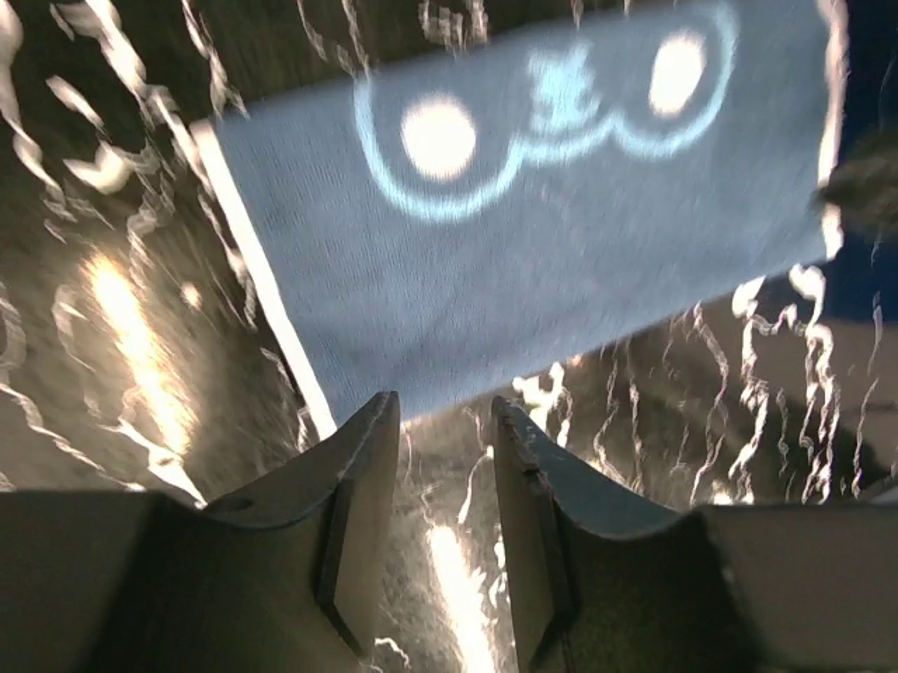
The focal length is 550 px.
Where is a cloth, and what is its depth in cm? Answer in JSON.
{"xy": [456, 223], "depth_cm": 20.3}
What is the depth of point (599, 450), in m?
0.284
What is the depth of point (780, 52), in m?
0.227
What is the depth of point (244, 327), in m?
0.204
